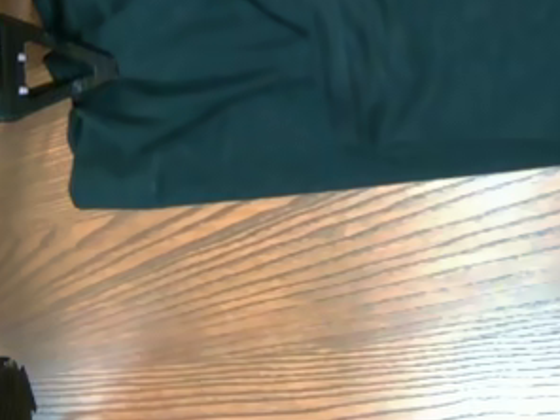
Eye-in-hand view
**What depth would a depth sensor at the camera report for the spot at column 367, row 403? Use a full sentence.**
The estimated depth of the spot at column 367, row 403 from the camera is 40.0 centimeters.

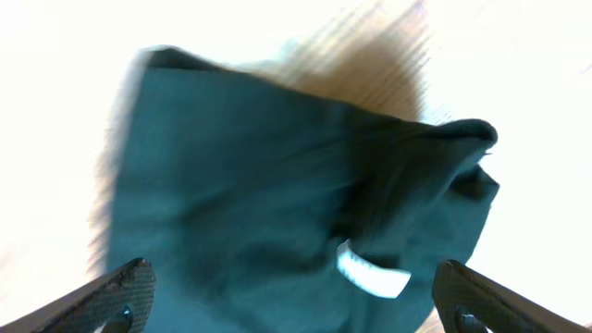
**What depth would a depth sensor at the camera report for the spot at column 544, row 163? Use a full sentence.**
The estimated depth of the spot at column 544, row 163 from the camera is 18.5 centimeters.

